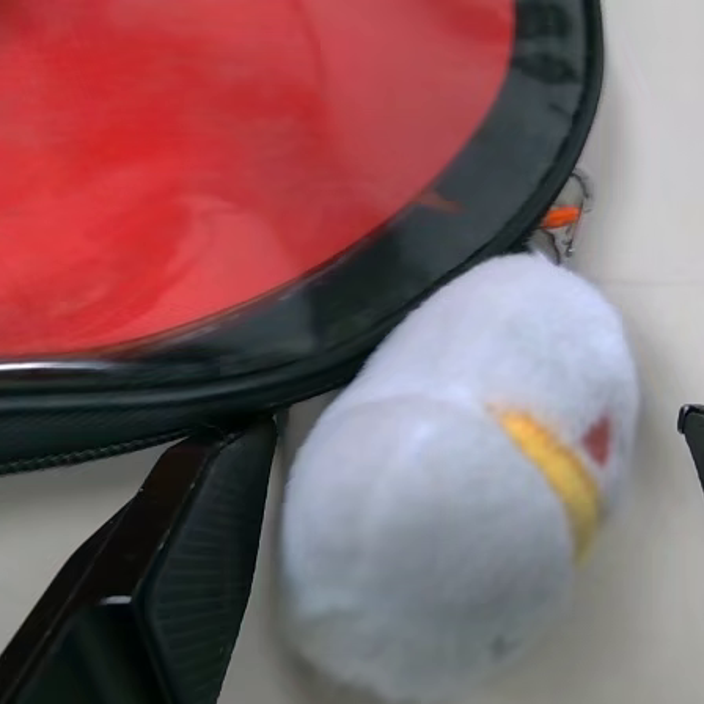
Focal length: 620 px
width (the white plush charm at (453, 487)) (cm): 3.9
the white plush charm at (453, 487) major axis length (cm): 6.8
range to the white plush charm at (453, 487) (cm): 7.4
